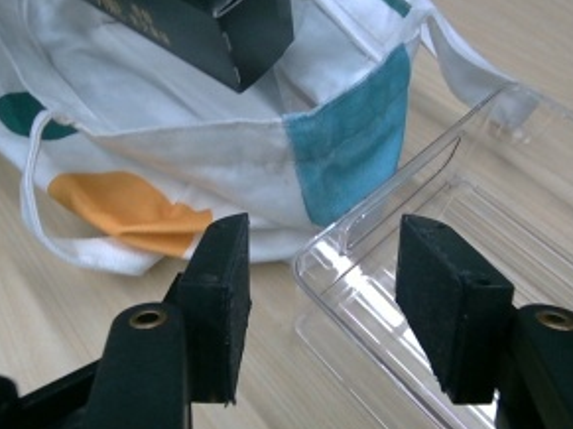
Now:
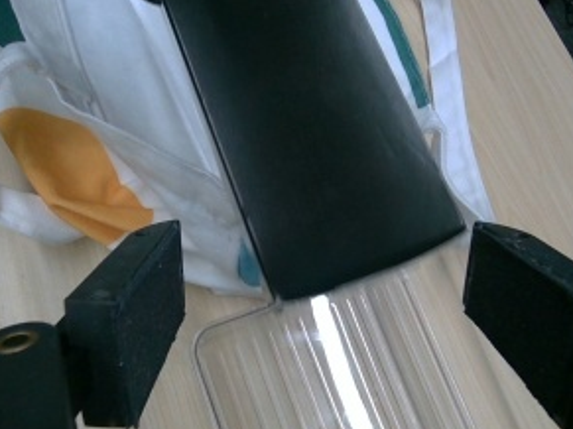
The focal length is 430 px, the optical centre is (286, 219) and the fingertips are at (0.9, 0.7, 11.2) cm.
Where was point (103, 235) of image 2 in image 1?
[175, 245]
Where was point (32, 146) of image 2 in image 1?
[86, 198]
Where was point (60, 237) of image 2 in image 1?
[137, 264]
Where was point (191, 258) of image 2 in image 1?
[261, 236]
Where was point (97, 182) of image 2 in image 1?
[152, 209]
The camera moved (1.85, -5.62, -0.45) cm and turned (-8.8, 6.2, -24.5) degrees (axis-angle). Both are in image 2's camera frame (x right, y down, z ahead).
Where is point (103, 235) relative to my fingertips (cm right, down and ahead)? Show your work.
In image 1: (175, 245)
Lens distortion: small
With the camera's turn undone = (175, 245) rotated by (8.8, -6.2, 24.5) degrees = (137, 120)
Shift in y = 120 - 235 = -115 px
Pixels from centre = 120 - 219 = -99 px
Depth = (focal length · move down - pixels from centre · move ahead) / shift = (430 · (-5.62) - (-99) · (-0.45)) / (-115) = (-2416.6 - 44.55) / (-115) = -2461.15 / (-115) = 21.4 cm
Right of the camera = (x - centre x) · depth / focal length = (103 - 286) · 21.4 / 430 = -9.1 cm
Down from the camera = (y - centre y) · depth / focal length = (235 - 219) · 21.4 / 430 = 0.8 cm
Offset = (right, down, depth) - fingertips = (-9.1, 0.8, 21.4) - (0.9, 0.7, 11.2) = (-10.0, 0.1, 10.2) cm
Between the fingers? no
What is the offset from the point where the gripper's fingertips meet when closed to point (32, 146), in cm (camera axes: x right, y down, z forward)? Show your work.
In image 1: (86, 198)
Lens distortion: small
With the camera's turn undone = (86, 198) rotated by (8.8, -6.2, 24.5) degrees = (64, 29)
Shift in y = 29 - 146 = -117 px
Pixels from centre = 29 - 219 = -190 px
Depth = (focal length · move down - pixels from centre · move ahead) / shift = (430 · (-5.62) - (-190) · (-0.45)) / (-117) = (-2416.6 - 85.5) / (-117) = -2502.1 / (-117) = 21.4 cm
Right of the camera = (x - centre x) · depth / focal length = (32 - 286) · 21.4 / 430 = -12.6 cm
Down from the camera = (y - centre y) · depth / focal length = (146 - 219) · 21.4 / 430 = -3.6 cm
Offset = (right, down, depth) - fingertips = (-12.6, -3.6, 21.4) - (0.9, 0.7, 11.2) = (-13.5, -4.3, 10.2) cm
Between the fingers? no
